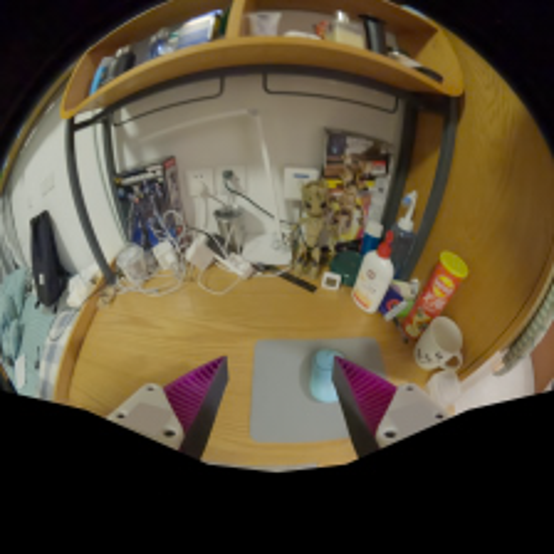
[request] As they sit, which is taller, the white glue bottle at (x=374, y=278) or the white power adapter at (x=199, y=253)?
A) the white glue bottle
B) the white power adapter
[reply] A
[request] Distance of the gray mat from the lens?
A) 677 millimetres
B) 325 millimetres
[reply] B
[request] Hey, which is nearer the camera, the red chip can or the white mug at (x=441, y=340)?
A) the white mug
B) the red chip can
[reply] B
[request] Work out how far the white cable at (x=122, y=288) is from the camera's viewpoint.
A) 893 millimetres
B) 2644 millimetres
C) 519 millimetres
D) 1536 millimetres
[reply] C
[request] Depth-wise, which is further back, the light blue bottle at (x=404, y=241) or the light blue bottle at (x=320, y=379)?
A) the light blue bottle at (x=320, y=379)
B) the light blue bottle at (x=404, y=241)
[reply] B
